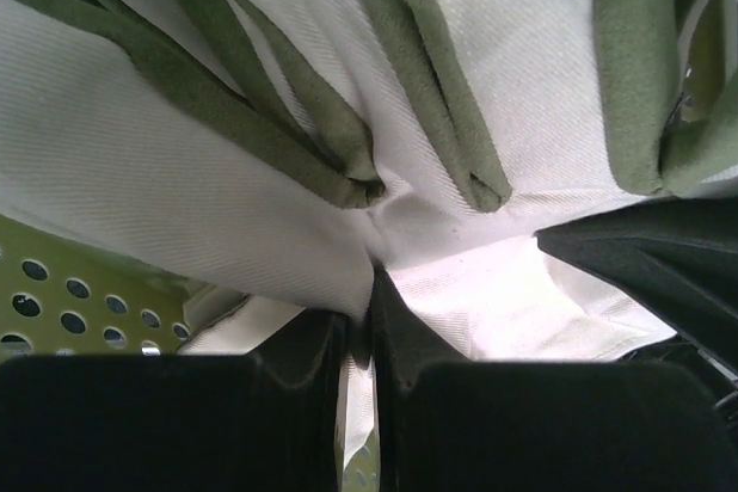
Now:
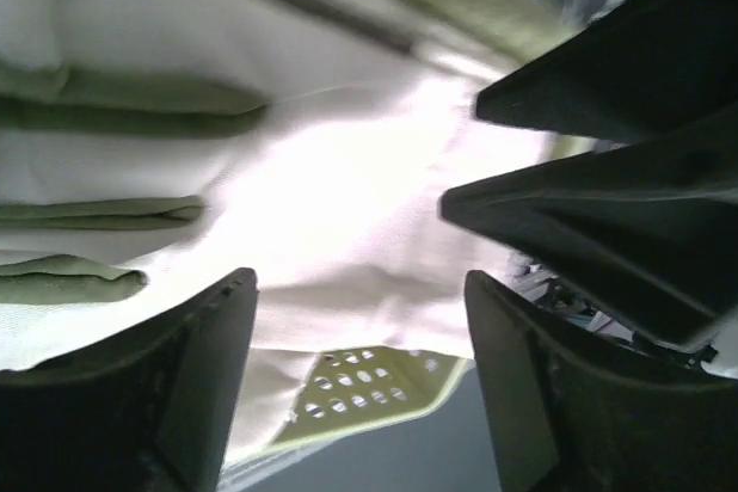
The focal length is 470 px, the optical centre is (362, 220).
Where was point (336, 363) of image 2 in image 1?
hidden
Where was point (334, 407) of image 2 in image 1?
hidden
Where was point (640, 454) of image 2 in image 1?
on the gripper
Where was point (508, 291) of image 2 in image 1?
on the gripper
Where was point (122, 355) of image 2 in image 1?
on the gripper
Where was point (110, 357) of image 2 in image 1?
on the gripper
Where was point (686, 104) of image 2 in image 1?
out of view
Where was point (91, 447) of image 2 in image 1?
on the gripper
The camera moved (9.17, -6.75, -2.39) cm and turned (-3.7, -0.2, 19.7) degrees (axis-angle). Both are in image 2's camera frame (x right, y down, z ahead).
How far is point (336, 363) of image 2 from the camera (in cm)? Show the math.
Match in image 1: hidden, so can't triangulate
Estimated depth ~ 25.6 cm
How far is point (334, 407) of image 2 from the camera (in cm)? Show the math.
Match in image 1: hidden, so can't triangulate
Estimated depth ~ 24.1 cm
